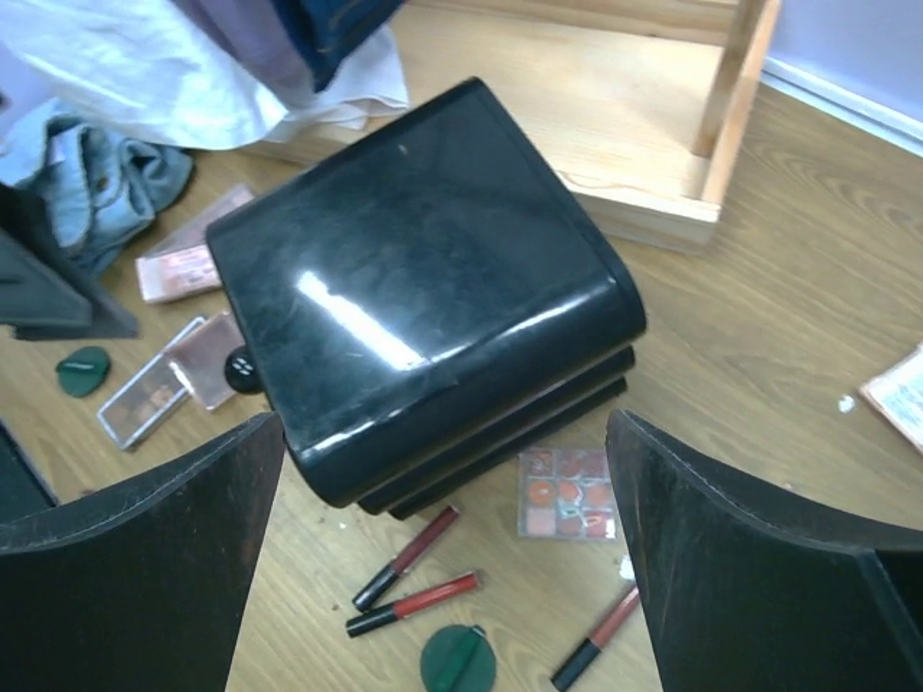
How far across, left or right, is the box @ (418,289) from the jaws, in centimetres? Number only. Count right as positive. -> -1.7
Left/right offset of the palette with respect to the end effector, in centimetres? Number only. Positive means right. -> 8.2
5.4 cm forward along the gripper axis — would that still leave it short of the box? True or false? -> true
